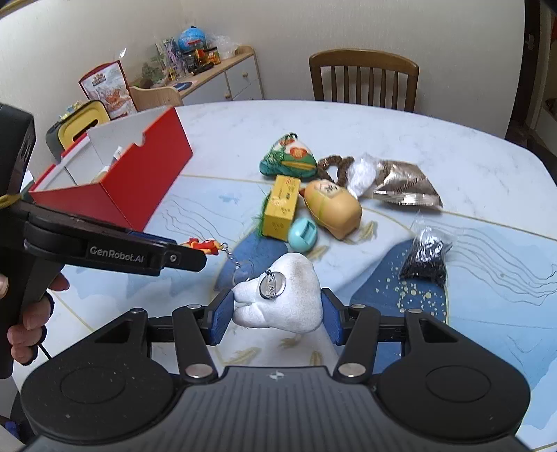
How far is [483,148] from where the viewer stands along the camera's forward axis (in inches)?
14.27

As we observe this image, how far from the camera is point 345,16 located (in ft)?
2.562

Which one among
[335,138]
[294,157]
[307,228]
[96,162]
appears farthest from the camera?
[96,162]

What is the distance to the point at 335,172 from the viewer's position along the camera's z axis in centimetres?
36.4

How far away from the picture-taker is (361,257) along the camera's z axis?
268 millimetres

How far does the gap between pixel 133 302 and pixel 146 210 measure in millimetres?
144

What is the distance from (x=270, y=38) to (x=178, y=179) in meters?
0.977

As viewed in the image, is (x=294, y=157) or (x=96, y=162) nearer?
(x=294, y=157)

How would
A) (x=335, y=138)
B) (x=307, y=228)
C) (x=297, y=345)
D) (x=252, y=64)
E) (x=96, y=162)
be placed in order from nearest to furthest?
(x=297, y=345)
(x=307, y=228)
(x=335, y=138)
(x=96, y=162)
(x=252, y=64)

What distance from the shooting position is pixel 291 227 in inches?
10.87

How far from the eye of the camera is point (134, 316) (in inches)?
3.11

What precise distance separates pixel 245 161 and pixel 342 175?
169 mm

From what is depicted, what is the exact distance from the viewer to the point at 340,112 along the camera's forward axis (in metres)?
0.490

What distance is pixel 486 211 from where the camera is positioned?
0.274 meters

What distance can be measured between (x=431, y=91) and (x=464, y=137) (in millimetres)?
742

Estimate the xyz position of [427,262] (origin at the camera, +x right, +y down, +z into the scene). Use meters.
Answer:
(0.148, 0.030, 0.223)

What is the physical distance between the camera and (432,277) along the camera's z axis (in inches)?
8.74

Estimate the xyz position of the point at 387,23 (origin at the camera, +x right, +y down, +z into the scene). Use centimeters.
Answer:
(45.7, -85.6, 73.7)

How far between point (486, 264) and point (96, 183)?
18.75 inches

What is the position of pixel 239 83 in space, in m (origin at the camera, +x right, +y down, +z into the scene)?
(-0.155, -0.638, 0.989)

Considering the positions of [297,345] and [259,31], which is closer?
[297,345]

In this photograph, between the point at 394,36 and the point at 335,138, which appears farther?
the point at 394,36

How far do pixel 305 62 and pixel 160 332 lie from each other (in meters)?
1.252
